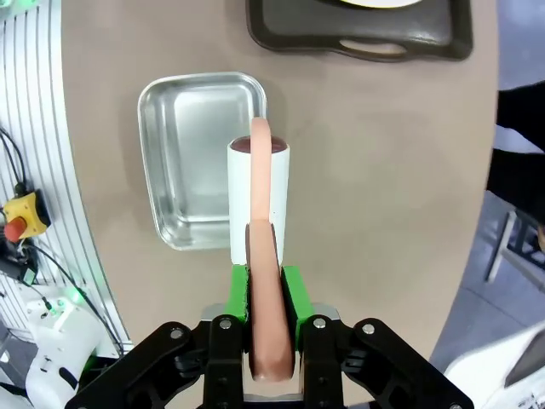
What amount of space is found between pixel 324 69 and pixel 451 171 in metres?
0.235

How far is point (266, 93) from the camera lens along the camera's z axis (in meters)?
0.332

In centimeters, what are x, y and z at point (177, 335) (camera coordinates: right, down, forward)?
(-3.3, 4.3, 9.7)

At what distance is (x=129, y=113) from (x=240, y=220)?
223mm

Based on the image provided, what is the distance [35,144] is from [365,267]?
622 mm

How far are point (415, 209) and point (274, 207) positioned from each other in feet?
0.948

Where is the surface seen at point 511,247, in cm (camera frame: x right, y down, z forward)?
(152.4, 24.2, 155.2)

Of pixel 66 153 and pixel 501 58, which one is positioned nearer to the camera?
pixel 66 153

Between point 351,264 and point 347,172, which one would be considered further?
point 351,264

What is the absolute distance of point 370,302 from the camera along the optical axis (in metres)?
0.470

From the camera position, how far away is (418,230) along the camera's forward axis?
0.426 meters

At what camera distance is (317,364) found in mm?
84

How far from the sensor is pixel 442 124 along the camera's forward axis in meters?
0.364

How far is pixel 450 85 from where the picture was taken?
34.4 cm

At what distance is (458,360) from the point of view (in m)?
0.632

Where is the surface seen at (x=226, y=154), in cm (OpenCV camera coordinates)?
(-5.6, -6.4, 35.5)

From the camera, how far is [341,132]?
0.358m

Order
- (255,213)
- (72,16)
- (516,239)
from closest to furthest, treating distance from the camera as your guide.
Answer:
(255,213), (72,16), (516,239)

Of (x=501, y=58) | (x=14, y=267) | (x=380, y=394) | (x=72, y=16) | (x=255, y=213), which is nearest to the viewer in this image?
(x=380, y=394)

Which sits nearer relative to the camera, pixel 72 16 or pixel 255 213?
pixel 255 213

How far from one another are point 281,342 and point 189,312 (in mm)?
377

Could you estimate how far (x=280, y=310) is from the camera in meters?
0.122

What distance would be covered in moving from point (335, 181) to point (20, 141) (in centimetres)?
57.9
